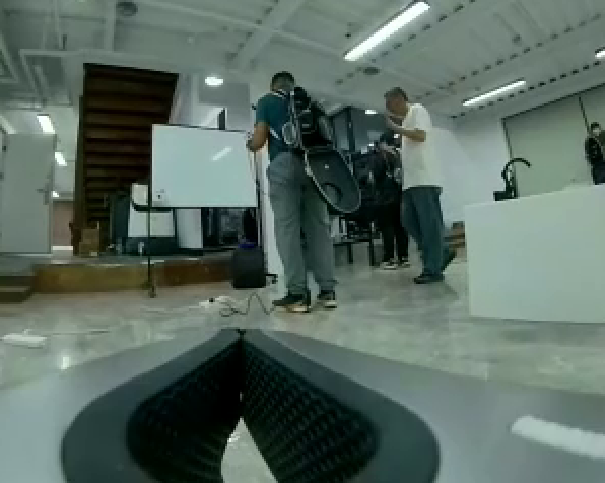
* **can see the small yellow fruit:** No
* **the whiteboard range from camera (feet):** 9
